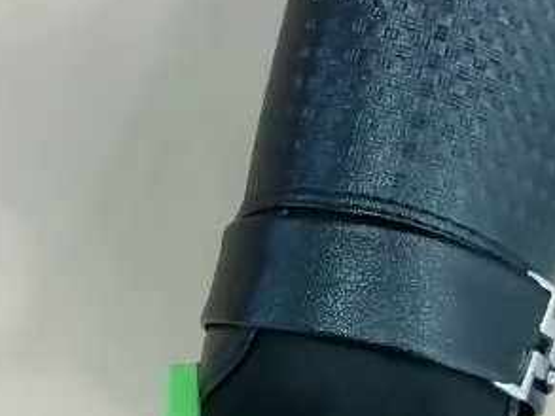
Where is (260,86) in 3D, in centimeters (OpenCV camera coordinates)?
(-0.4, -3.4, 19.0)

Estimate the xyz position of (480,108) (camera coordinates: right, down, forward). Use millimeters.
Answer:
(37, -18, 121)

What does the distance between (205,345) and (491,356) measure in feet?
0.183

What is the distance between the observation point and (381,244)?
0.119 meters

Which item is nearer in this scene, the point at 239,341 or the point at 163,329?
the point at 239,341

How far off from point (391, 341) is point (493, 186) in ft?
0.109

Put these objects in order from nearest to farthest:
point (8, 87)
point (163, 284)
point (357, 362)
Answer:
point (357, 362), point (8, 87), point (163, 284)

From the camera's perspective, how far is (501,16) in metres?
0.122

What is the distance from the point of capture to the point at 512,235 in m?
0.121

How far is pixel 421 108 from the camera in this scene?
12.2cm

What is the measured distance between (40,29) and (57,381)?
0.442ft

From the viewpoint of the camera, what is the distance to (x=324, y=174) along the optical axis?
126mm

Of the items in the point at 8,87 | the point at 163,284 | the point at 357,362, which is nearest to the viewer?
the point at 357,362

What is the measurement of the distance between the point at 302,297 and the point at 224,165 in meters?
0.087

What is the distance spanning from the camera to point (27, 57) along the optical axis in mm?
194

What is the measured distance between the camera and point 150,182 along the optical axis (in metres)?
0.207

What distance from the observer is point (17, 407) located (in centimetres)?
25.9

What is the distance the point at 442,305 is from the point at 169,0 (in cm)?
11.4

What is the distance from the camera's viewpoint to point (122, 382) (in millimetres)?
244

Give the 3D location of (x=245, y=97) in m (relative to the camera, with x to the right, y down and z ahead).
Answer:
(-0.009, -0.031, 0.192)

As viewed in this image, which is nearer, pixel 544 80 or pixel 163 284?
pixel 544 80

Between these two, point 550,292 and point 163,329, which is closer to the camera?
point 550,292

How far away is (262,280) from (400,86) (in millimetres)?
44
